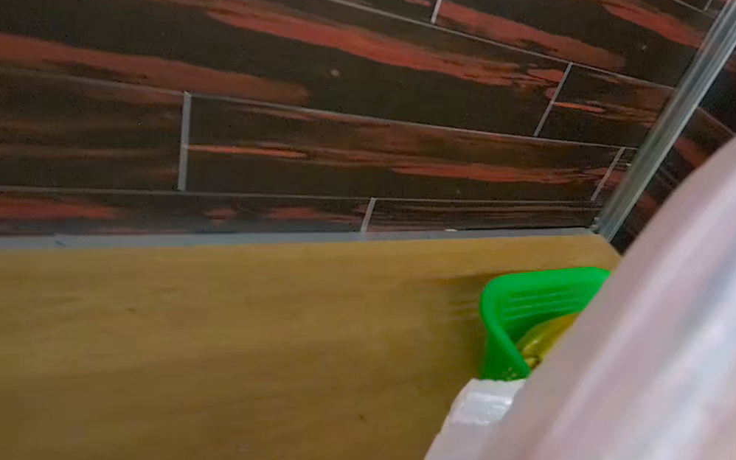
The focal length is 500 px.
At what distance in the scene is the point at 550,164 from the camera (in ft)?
2.459

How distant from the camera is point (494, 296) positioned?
494 mm

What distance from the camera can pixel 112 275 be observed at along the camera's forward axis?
20.90 inches

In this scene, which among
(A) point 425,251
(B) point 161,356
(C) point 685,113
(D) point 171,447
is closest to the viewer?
(D) point 171,447

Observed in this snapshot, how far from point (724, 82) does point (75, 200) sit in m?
0.878

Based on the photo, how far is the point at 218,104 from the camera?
53.3cm

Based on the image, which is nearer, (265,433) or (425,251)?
(265,433)

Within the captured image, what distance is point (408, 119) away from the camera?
0.613 meters

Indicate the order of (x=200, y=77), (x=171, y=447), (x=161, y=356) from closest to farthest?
(x=171, y=447) → (x=161, y=356) → (x=200, y=77)

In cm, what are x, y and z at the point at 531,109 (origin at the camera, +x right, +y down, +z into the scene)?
(23.0, -15.5, 66.4)

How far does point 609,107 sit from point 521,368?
0.477m

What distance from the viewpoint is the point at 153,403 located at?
43.8cm

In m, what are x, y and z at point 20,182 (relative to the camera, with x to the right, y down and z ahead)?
(-0.305, -0.038, 0.526)

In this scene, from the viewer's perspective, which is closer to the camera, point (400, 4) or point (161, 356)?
point (161, 356)

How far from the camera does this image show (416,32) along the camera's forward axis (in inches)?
21.39

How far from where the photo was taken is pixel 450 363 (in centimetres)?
54.2

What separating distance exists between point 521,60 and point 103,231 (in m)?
0.506

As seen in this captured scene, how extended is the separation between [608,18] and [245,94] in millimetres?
457

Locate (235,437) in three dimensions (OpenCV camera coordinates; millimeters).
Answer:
(-103, 161, 429)

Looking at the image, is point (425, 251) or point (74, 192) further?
point (425, 251)

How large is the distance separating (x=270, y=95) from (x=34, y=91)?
186mm

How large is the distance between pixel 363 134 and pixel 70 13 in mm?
277

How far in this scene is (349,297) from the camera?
58.3 centimetres
